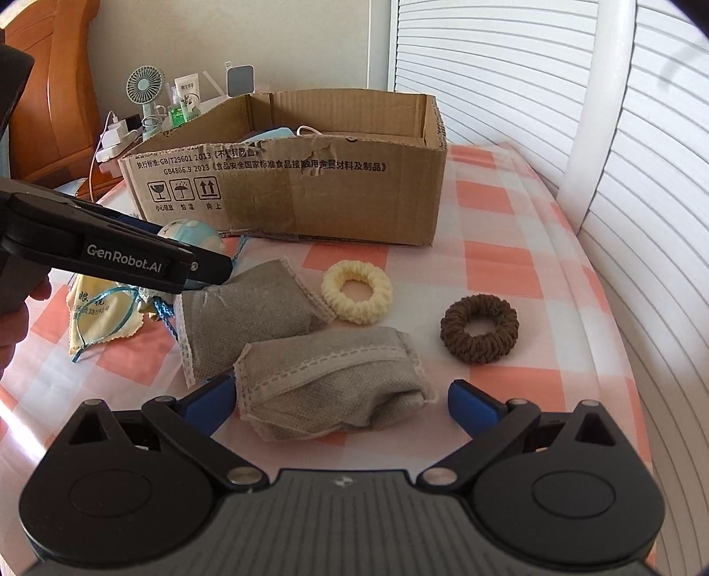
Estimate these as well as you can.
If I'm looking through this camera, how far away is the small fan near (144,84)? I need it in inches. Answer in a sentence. Looking through the camera, the small fan near (144,84) is about 21.9 in away.
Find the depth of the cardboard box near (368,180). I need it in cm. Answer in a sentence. Along the camera's viewing axis, the cardboard box near (368,180) is 19.8 cm out.
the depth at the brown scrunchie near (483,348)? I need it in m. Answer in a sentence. Seen from the camera, the brown scrunchie near (483,348) lies at a depth of 0.158 m.
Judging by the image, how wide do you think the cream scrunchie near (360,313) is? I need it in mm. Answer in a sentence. A gripper closing on the cream scrunchie near (360,313) needs an opening of about 43 mm.
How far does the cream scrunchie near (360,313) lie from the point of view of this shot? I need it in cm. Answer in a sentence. From the viewpoint of this photo, the cream scrunchie near (360,313) is 18.5 cm away.
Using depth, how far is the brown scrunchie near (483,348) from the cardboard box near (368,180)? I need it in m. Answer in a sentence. Taking depth into account, the brown scrunchie near (483,348) and the cardboard box near (368,180) are 0.122 m apart.
